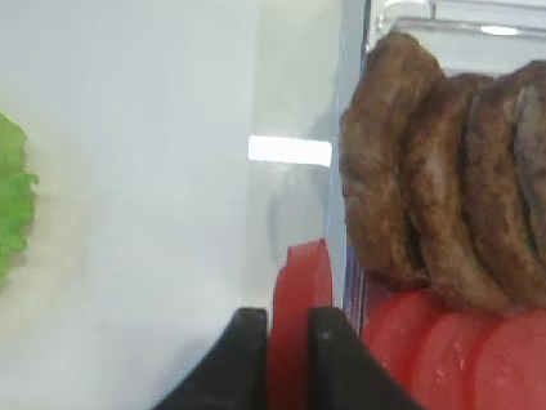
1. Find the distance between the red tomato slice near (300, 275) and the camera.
about 13.0 cm
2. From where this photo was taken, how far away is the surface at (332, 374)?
about 8.9 cm
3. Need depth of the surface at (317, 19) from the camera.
about 28.7 cm
